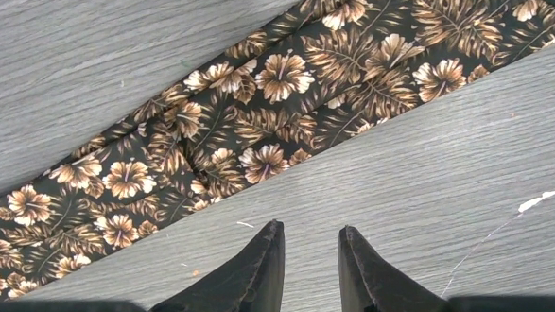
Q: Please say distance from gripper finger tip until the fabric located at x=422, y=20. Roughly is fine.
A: The fabric is 11 cm away.
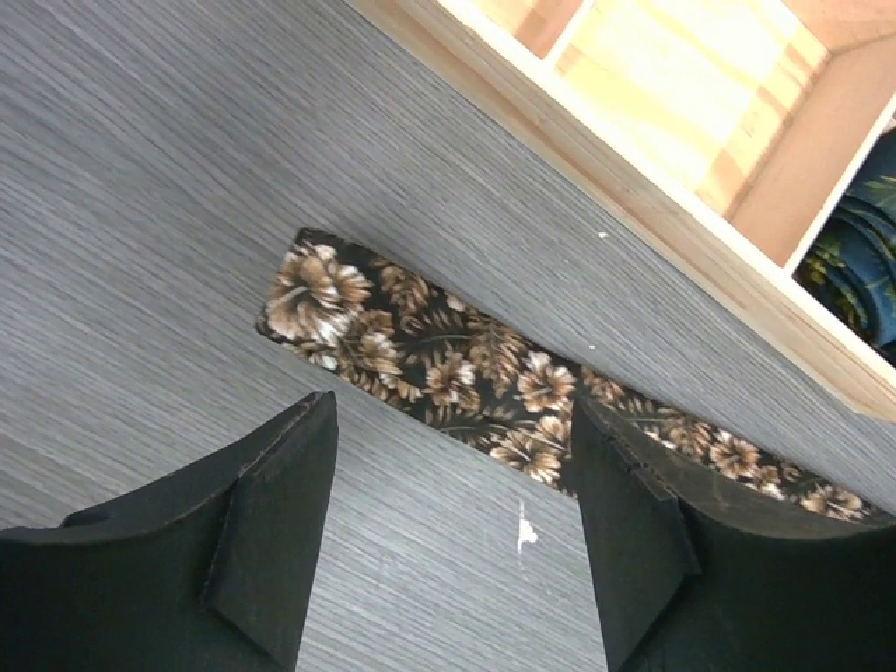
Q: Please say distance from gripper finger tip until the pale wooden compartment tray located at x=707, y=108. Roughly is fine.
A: The pale wooden compartment tray is 18 cm away.
